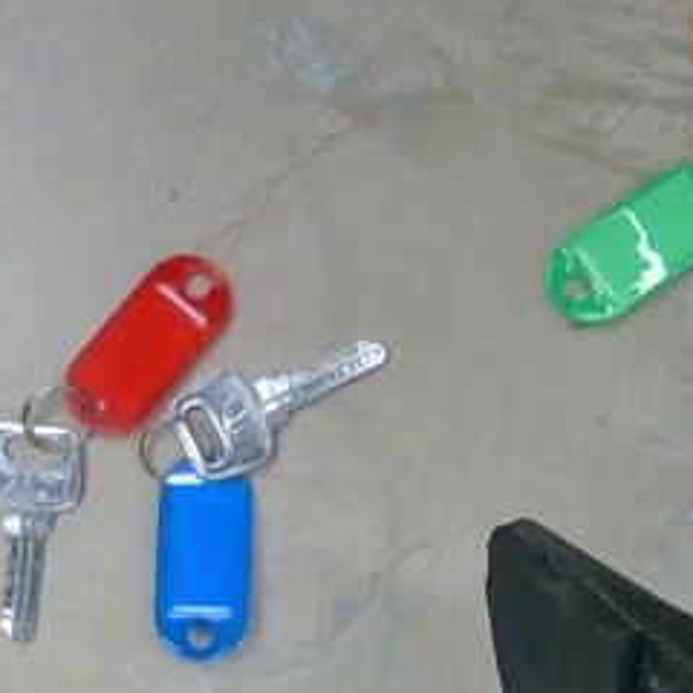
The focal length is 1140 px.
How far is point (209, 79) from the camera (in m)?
0.272
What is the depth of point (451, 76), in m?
0.269
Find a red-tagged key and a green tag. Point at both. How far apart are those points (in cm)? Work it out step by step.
Red-tagged key: at (180, 307), depth ≈ 27.0 cm
Green tag: at (680, 215), depth ≈ 26.2 cm
Gap across the image ≈ 11.8 cm
Depth gap = 27.0 - 26.2 = 0.8 cm
Distance = √(gap across the image² + depth gap²) = √(11.8² + 0.8²) = 11.8 cm
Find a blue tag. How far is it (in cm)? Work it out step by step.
Location: (206, 518)
Opposite edges: (205, 480), (205, 659)
Size in pixels = 659 - 480 = 179 px
True size ≈ 4.2 cm
Distance from the camera = focal length × true size / size in pixels = 1140 × 4.2 / 179 = 26.7 cm
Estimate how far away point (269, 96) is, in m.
0.271
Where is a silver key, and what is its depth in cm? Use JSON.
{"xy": [33, 474], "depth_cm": 27.4}
